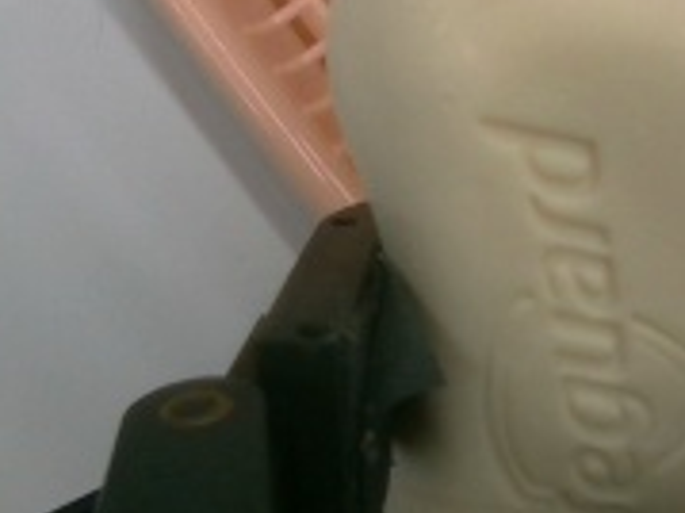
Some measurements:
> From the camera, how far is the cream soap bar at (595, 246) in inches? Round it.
3 in.
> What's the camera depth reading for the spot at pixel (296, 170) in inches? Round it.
Estimated at 6 in.
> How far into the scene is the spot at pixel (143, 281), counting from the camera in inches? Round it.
About 7 in from the camera.
